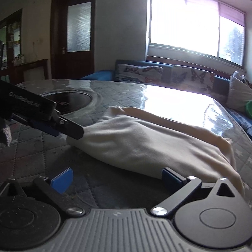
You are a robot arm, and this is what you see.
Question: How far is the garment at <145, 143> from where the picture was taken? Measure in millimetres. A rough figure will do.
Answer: approx. 205 mm

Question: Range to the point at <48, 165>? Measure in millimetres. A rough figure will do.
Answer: approx. 187 mm

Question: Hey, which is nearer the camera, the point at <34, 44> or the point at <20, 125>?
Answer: the point at <20, 125>

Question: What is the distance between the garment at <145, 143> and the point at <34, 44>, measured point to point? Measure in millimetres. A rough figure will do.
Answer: approx. 2994 mm

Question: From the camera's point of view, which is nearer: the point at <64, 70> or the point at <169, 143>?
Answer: the point at <169, 143>

